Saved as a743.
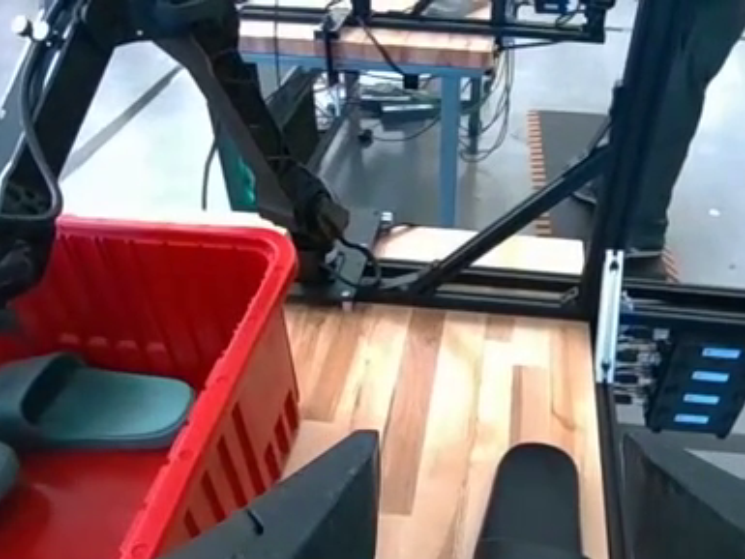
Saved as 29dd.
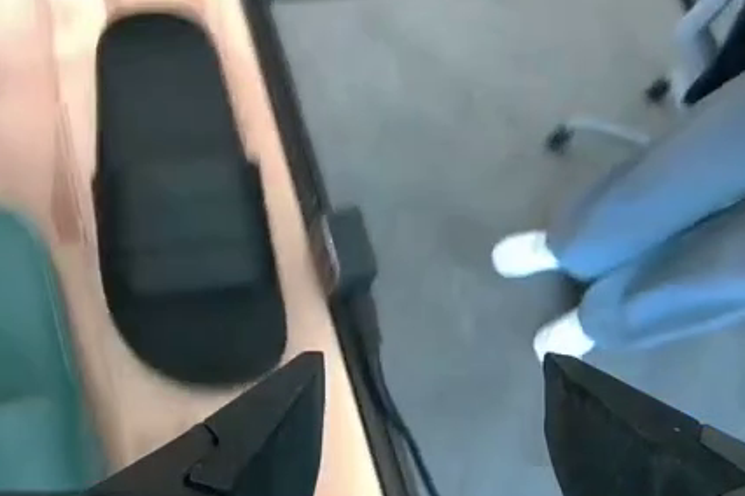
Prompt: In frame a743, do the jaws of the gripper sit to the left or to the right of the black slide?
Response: Left

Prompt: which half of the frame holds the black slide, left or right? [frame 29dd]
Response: Left

